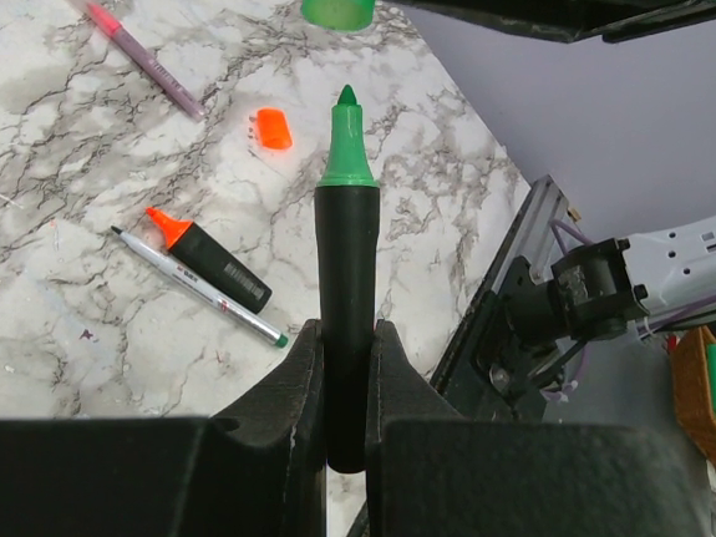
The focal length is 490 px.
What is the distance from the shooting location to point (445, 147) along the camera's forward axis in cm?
60.9

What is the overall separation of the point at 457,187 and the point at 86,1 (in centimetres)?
40.5

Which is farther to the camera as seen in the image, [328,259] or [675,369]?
[675,369]

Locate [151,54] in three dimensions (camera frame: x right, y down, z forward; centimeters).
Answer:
(-15.9, -16.5, 37.9)

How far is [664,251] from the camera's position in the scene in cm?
41.5

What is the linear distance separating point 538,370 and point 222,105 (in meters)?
0.424

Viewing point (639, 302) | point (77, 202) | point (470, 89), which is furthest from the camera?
point (470, 89)

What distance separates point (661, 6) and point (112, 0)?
1.305 ft

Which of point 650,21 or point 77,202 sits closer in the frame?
point 650,21

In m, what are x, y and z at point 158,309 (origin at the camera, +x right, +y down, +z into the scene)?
(-0.125, 0.026, 0.310)

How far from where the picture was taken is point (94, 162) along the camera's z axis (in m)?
0.319

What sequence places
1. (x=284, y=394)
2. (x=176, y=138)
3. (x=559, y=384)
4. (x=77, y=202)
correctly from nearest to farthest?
(x=284, y=394)
(x=77, y=202)
(x=176, y=138)
(x=559, y=384)

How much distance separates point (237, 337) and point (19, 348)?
12.3cm

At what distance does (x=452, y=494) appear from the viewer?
0.031 meters

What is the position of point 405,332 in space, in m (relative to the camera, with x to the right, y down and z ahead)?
(0.043, 0.057, 0.441)

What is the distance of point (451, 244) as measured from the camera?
0.539 meters

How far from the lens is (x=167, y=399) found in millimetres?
293

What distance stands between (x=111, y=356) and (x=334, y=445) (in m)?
0.210

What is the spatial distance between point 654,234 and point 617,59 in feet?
1.063

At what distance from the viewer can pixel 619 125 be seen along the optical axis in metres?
0.669

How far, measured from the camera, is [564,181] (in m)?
0.751

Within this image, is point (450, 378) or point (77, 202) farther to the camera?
point (450, 378)

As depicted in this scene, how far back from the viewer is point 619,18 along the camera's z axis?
0.407 ft
